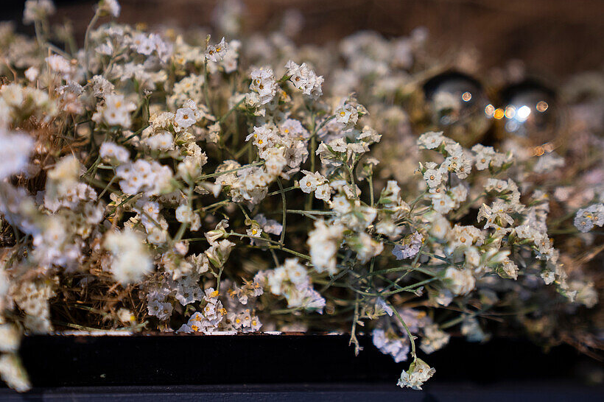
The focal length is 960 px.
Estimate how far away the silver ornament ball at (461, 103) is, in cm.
38.3
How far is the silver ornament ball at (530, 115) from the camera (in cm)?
39.3
